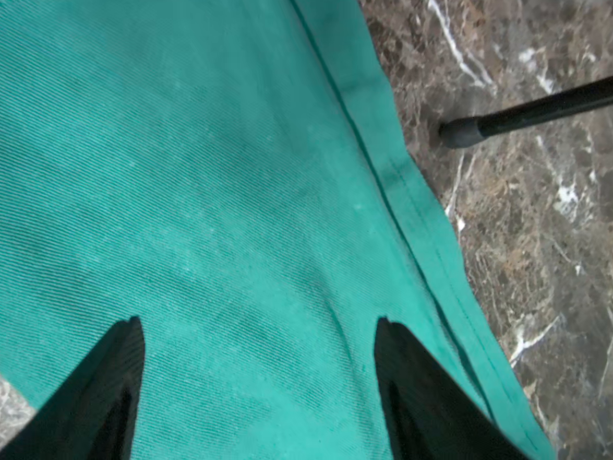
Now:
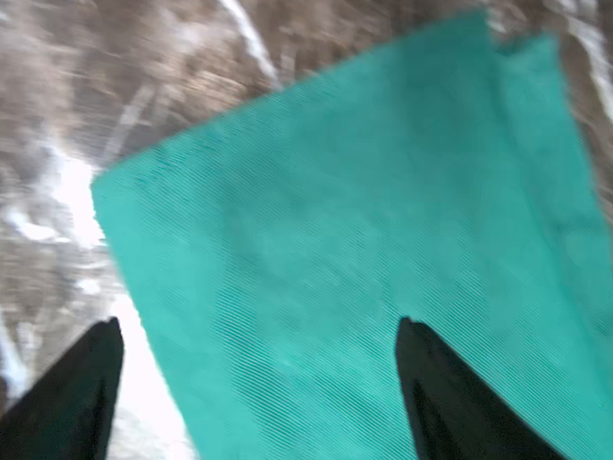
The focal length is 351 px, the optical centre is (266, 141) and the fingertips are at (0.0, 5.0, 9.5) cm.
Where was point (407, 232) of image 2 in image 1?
[202, 103]
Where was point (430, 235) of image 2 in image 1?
[225, 103]
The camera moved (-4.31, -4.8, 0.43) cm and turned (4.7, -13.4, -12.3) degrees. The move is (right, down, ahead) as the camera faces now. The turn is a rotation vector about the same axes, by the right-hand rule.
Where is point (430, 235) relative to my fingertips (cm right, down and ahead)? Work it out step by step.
Same point in image 1: (225, 103)
Lens distortion: small, but non-square pixels can throw off triangulation
Depth ≈ 18.5 cm
Right of the camera ≈ 8.6 cm
Down from the camera ≈ 4.6 cm
Offset = (right, down, depth) − fingertips = (8.6, 4.6, 18.5) − (0.0, 5.0, 9.5) = (8.6, -0.4, 9.0) cm
Between the fingers? no
